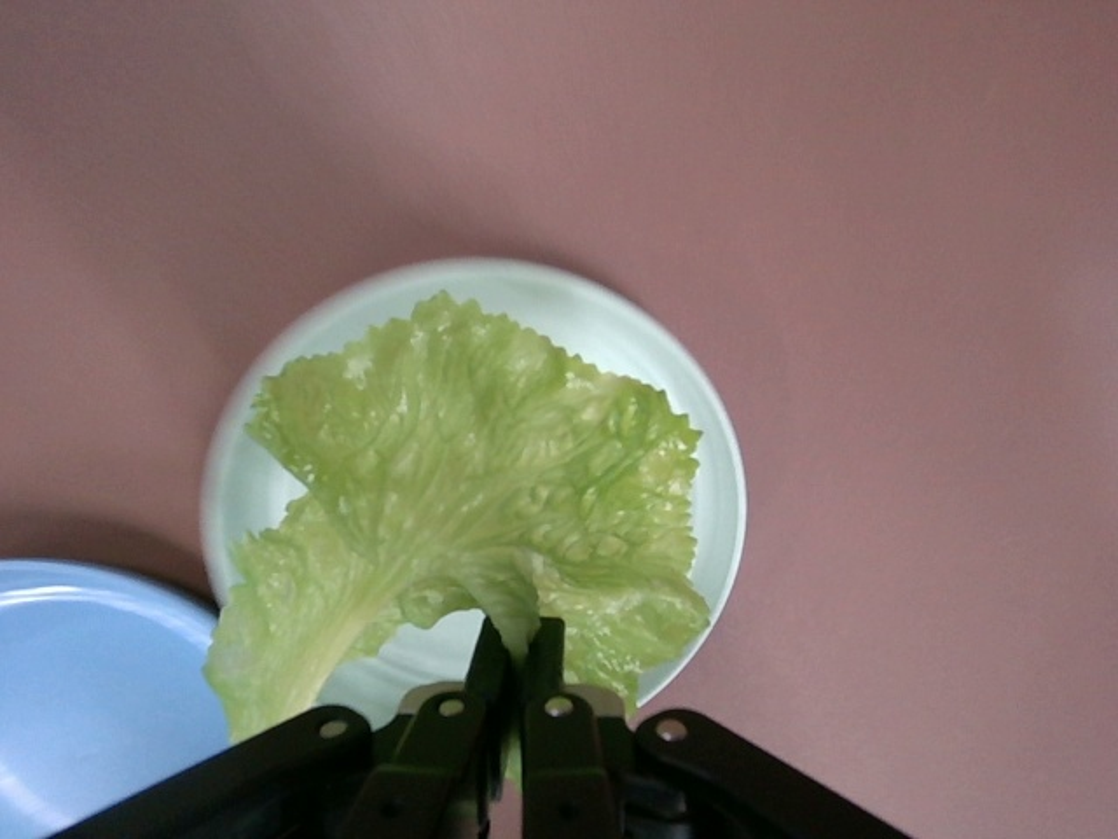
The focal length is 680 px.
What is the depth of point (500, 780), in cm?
13.4
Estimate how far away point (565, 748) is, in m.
0.105
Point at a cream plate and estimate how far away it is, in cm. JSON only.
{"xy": [596, 324], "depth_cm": 24.7}
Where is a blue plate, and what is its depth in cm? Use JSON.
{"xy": [110, 708], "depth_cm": 27.3}
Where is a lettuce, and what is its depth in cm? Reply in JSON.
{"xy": [486, 472], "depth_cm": 14.4}
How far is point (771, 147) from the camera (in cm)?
25.5
